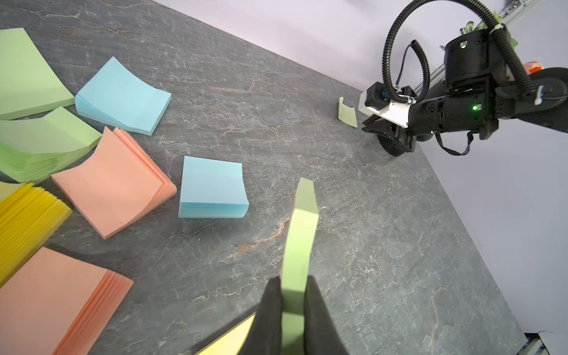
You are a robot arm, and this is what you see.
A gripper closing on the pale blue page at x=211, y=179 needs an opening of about 75 millimetres.
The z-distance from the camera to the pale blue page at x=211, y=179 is 258 millimetres.
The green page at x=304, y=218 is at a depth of 76 millimetres.
